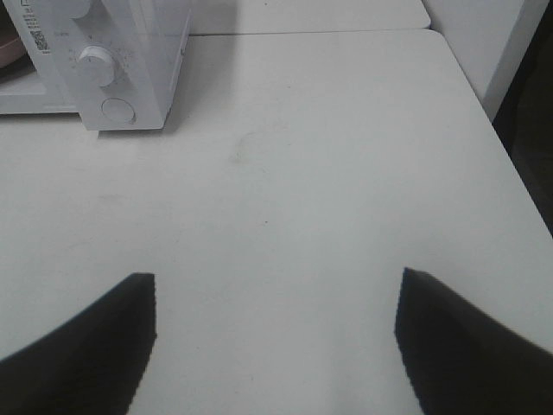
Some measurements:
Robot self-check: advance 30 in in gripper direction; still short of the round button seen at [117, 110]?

No.

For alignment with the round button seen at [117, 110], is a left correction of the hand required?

Yes.

